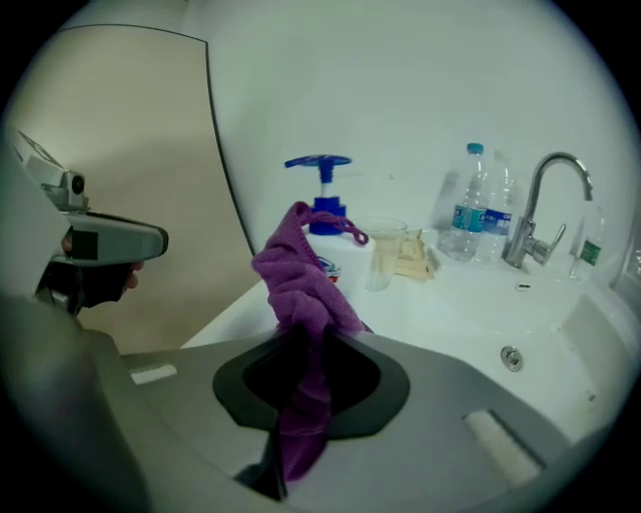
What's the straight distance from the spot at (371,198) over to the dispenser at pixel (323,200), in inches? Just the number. 10.7
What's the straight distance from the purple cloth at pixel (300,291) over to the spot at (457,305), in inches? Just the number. 9.2
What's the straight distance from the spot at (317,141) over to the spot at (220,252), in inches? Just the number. 17.8
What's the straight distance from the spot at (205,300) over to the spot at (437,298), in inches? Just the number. 23.3
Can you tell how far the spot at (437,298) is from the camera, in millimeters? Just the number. 194
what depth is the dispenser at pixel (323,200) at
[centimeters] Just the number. 12.1
